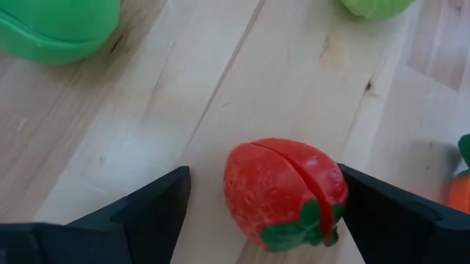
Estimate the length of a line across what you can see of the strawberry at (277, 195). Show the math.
Physical size ≈ 4.6 cm
Opposite edges: (225, 195), (348, 195)
Size in pixels = 348 - 225 = 123 px
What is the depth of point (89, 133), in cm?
11.0
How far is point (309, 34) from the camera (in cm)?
13.9
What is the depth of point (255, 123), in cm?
12.4
